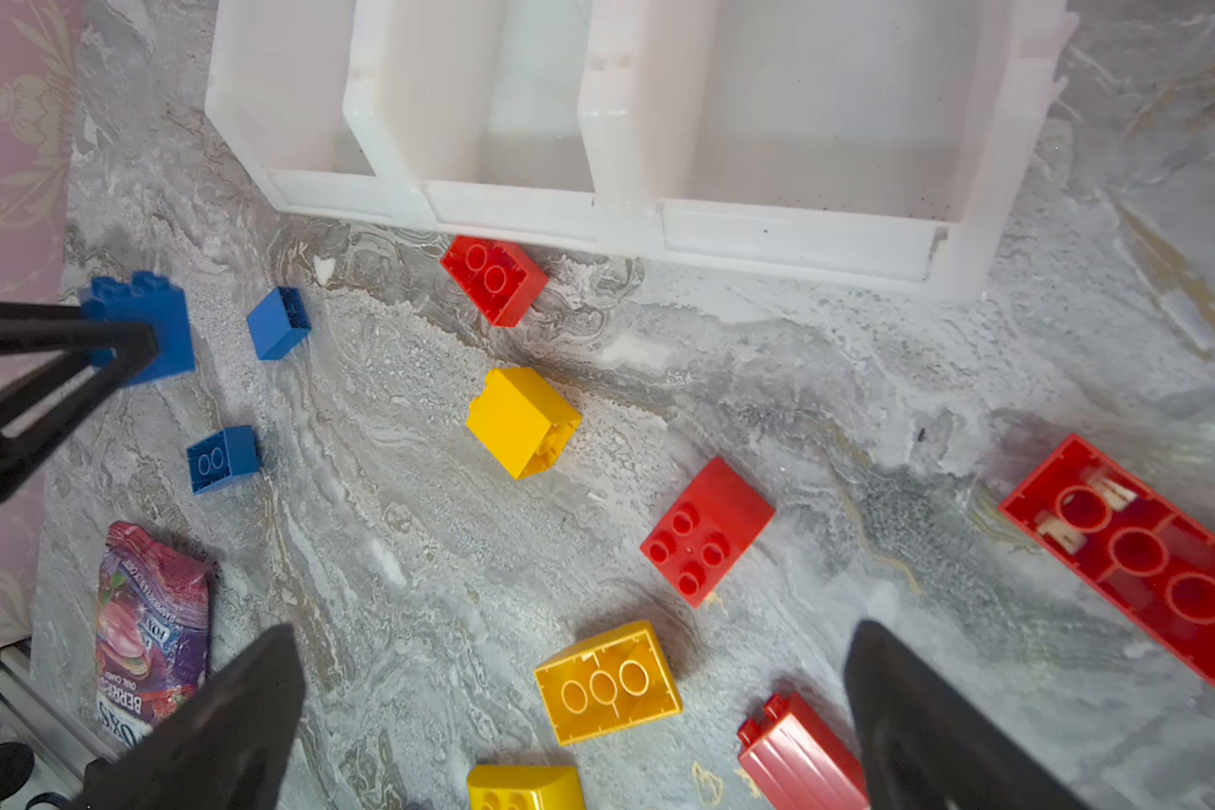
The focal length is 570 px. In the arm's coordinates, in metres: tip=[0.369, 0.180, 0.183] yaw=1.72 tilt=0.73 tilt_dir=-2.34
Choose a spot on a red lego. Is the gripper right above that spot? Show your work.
Red lego: pixel (1147, 556)
Where the gripper would land: (751, 494)
Gap right in the picture ≈ 0.117 m
Gap up in the picture ≈ -0.007 m
Picture right, in the arm's axes = (cos(yaw), sin(yaw)) = (cos(1.72), sin(1.72)) = (-0.149, 0.989)
Picture up, in the arm's axes = (-sin(yaw), cos(yaw)) = (-0.989, -0.149)
Move = gap right · picture right + gap up · picture up = 0.117 · (-0.149, 0.989) + (-0.007) · (-0.989, -0.149) = (-0.011, 0.117) m
Target = tip + move = (0.369, 0.180) + (-0.011, 0.117) = (0.358, 0.297) m
Distance to move = √((-0.011)² + 0.117²) = 0.118 m
Lined up (within 0.02 m)? 0.118 ≥ 0.02, so no
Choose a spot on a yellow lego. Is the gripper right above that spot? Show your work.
Yellow lego: pixel (605, 683)
Where the gripper would land: (751, 494)
Gap right in the picture ≈ -0.063 m
Gap up in the picture ≈ -0.081 m
Picture right, in the arm's axes = (cos(yaw), sin(yaw)) = (cos(1.72), sin(1.72)) = (-0.149, 0.989)
Picture up, in the arm's axes = (-sin(yaw), cos(yaw)) = (-0.989, -0.149)
Move = gap right · picture right + gap up · picture up = -0.063 · (-0.149, 0.989) + (-0.081) · (-0.989, -0.149) = (0.089, -0.050) m
Target = tip + move = (0.369, 0.180) + (0.089, -0.050) = (0.458, 0.130) m
Distance to move = √(0.089² + (-0.050)²) = 0.102 m
Lined up (within 0.02 m)? 0.102 ≥ 0.02, so no
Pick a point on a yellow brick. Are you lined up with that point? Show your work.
Yellow brick: pixel (527, 802)
Where the gripper would land: (751, 494)
Gap right in the picture ≈ -0.105 m
Gap up in the picture ≈ -0.141 m
Picture right, in the arm's axes = (cos(yaw), sin(yaw)) = (cos(1.72), sin(1.72)) = (-0.149, 0.989)
Picture up, in the arm's axes = (-sin(yaw), cos(yaw)) = (-0.989, -0.149)
Move = gap right · picture right + gap up · picture up = -0.105 · (-0.149, 0.989) + (-0.141) · (-0.989, -0.149) = (0.155, -0.083) m
Target = tip + move = (0.369, 0.180) + (0.155, -0.083) = (0.524, 0.097) m
Distance to move = √(0.155² + (-0.083)²) = 0.176 m
Lined up (within 0.02 m)? 0.176 ≥ 0.02, so no
